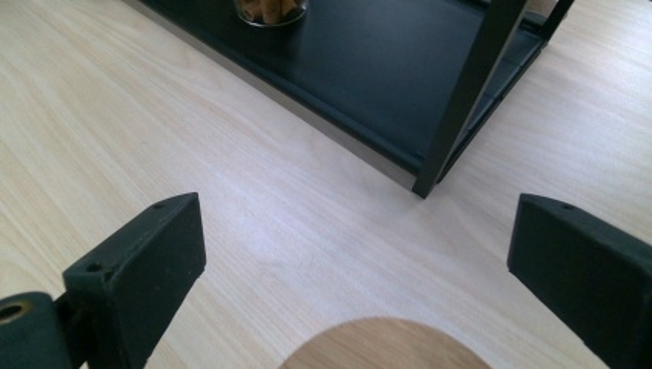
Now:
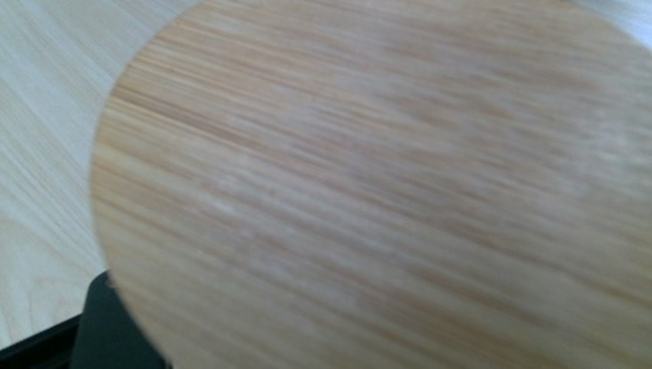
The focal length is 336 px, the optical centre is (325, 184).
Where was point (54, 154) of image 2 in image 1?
[78, 249]
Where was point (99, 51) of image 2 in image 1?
[110, 141]
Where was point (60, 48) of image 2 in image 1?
[77, 138]
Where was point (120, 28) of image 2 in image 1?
[128, 116]
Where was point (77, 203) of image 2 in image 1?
hidden
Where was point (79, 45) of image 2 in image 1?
[92, 135]
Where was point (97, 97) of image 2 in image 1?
[111, 190]
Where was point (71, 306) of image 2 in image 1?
out of view
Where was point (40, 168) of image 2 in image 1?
[67, 263]
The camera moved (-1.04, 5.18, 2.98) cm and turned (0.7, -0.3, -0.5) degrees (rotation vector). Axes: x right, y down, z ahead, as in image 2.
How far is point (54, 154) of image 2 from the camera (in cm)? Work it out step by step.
In image 1: (78, 249)
Lens distortion: small
Corrected for the turn = (78, 249) rotated by (-0.7, 0.3, 0.5) degrees = (80, 251)
Parallax in y = 251 - 154 = 97 px
Pixels from centre = 251 - 184 = 67 px
Depth = (focal length * move down - pixels from centre * move ahead) / parallax = (336 * 5.18 - 67 * 2.98) / 97 = (1740.48 - 199.66) / 97 = 1540.82 / 97 = 15.9 cm
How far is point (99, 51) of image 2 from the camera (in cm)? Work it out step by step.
In image 1: (110, 141)
Lens distortion: small
Corrected for the turn = (110, 141) rotated by (-0.7, 0.3, 0.5) degrees = (113, 143)
Parallax in y = 143 - 51 = 92 px
Pixels from centre = 143 - 184 = -41 px
Depth = (focal length * move down - pixels from centre * move ahead) / parallax = (336 * 5.18 - (-41) * 2.98) / 92 = (1740.48 - (-122.18)) / 92 = 1862.66 / 92 = 20.2 cm
